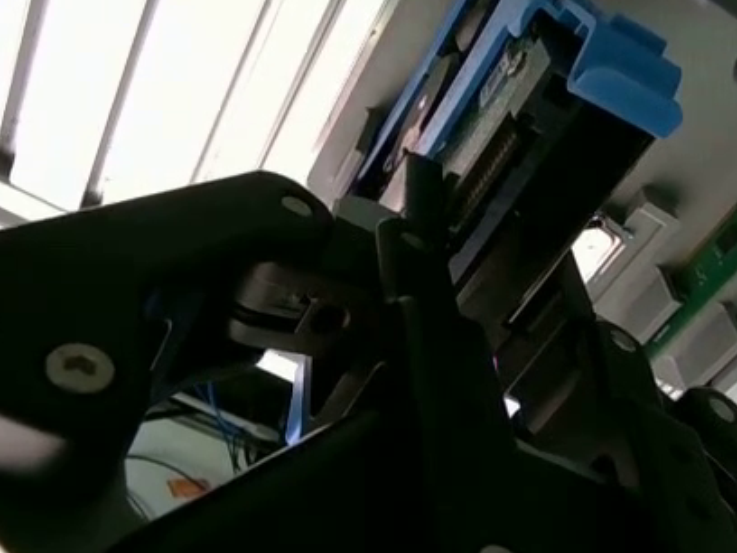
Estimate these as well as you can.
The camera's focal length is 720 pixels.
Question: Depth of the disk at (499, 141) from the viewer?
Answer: 0.132 m

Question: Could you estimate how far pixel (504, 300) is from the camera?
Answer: 0.135 m

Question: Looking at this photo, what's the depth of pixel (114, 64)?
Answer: 0.290 m

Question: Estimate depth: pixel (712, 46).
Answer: 0.244 m

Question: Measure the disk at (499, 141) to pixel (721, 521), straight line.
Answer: 0.076 m

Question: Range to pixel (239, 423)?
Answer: 1.207 m

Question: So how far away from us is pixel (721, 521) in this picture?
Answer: 0.081 m

